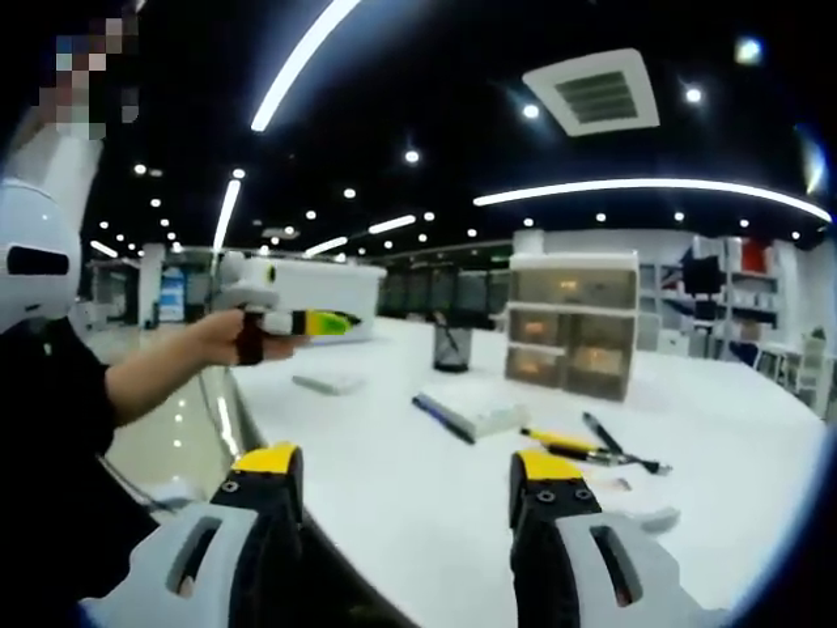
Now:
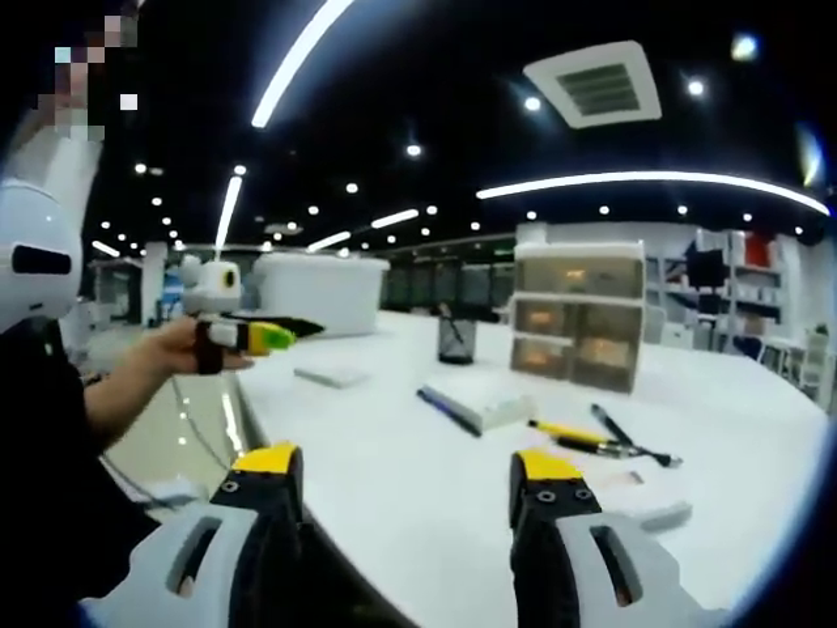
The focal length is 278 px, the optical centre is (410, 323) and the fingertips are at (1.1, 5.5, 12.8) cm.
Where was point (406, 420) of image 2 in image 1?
[401, 427]
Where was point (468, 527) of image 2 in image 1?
[466, 530]
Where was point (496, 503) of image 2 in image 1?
[495, 503]
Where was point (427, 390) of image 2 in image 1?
[422, 398]
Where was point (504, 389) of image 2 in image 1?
[497, 397]
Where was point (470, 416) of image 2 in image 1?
[463, 424]
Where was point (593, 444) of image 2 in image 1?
[583, 451]
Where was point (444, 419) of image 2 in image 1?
[439, 426]
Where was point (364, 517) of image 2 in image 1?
[362, 519]
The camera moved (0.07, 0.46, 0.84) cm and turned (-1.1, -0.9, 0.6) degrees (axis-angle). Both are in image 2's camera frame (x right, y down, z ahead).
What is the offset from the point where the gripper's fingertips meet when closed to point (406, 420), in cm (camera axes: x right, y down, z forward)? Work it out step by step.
Match in image 1: (401, 427)
Lens distortion: small
Corrected for the turn = (401, 427) rotated by (1.1, 0.9, -0.6) degrees = (406, 421)
Disparity in y = 421 − 420 = 1 px, too small to triangulate
Depth ≈ 29.3 cm
Right of the camera ≈ -0.5 cm
Down from the camera ≈ 10.7 cm
From the fingertips = (right, down, depth) − fingertips = (-0.5, 10.7, 29.3) − (1.1, 5.5, 12.8) = (-1.6, 5.2, 16.5) cm
If I closed now, would that point be between the fingertips? no
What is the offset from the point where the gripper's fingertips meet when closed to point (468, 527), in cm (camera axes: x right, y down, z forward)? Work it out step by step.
Match in image 1: (466, 530)
Lens distortion: too large to triangulate
Depth ≈ 13.3 cm
Right of the camera ≈ 3.5 cm
Down from the camera ≈ 12.5 cm
From the fingertips = (right, down, depth) − fingertips = (3.5, 12.5, 13.3) − (1.1, 5.5, 12.8) = (2.4, 7.0, 0.5) cm
If I closed now, would that point be between the fingertips? no
